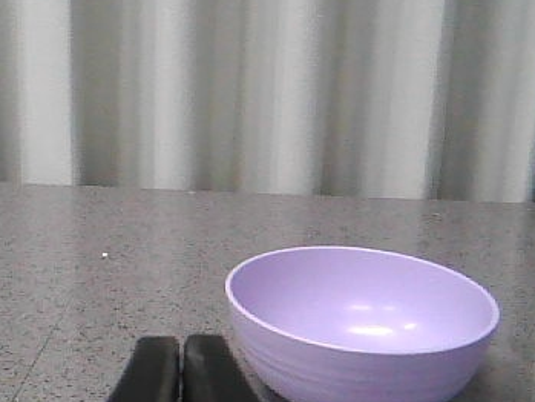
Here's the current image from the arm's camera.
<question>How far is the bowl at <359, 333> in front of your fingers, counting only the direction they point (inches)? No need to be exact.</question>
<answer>11 in.</answer>
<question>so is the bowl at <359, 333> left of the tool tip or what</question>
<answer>No.</answer>
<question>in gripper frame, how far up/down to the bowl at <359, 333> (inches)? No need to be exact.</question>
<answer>Down by 6 in.</answer>
